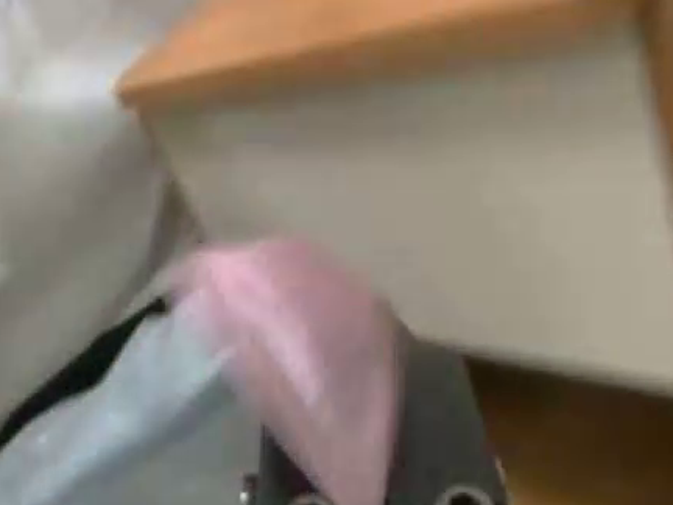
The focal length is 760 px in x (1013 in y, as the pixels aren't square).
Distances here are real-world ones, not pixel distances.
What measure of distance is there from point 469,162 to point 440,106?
0.083ft

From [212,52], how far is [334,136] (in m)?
0.101

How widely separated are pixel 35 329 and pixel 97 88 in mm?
152

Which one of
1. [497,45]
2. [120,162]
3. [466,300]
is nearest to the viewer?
[497,45]

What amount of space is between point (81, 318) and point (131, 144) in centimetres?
11.2

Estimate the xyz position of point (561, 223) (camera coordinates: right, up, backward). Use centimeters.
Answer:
(10.0, 1.0, -34.4)

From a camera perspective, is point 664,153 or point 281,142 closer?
point 664,153

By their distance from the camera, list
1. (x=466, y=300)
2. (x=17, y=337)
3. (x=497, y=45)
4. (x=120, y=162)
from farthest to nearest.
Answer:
(x=120, y=162), (x=17, y=337), (x=466, y=300), (x=497, y=45)

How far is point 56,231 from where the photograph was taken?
0.549 m

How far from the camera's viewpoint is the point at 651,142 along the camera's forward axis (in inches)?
11.61

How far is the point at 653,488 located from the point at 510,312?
26.0 cm

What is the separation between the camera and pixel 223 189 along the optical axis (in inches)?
20.48

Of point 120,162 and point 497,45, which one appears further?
point 120,162

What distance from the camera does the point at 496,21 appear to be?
29.1 cm

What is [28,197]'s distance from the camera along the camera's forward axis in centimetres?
53.3

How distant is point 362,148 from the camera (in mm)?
405

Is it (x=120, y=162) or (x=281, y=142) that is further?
(x=120, y=162)

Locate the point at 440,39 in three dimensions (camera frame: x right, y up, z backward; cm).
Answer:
(4.2, 6.5, -31.4)

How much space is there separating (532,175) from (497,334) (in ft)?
0.304

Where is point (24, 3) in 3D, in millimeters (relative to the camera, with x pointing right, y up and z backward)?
(-238, 142, -566)

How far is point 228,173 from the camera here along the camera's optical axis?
19.91 inches

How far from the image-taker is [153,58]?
21.00 inches

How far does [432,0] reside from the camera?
331mm
